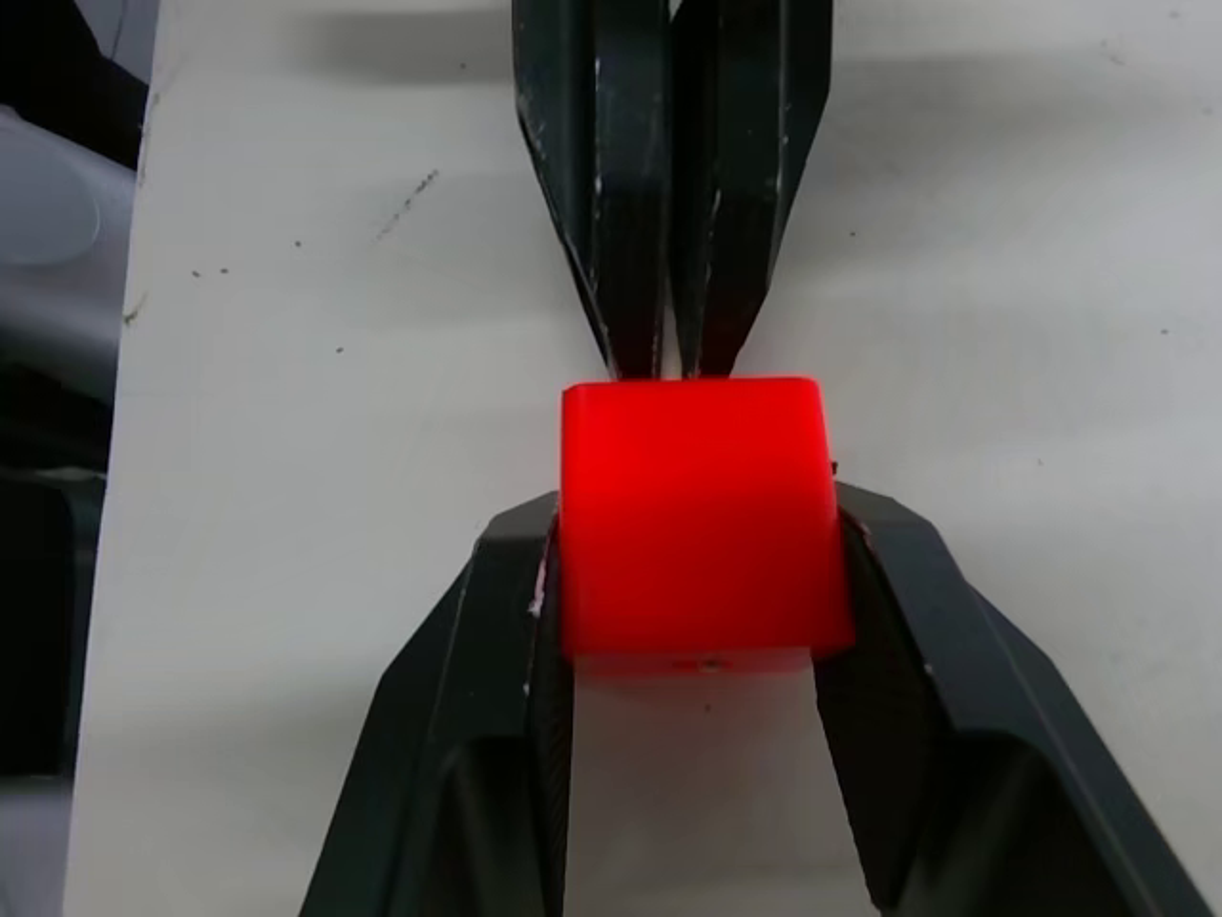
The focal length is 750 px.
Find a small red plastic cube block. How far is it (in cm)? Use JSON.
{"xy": [701, 564], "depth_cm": 7.4}
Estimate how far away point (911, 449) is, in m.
0.108
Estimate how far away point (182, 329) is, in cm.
11.2
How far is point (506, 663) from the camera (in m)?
0.062
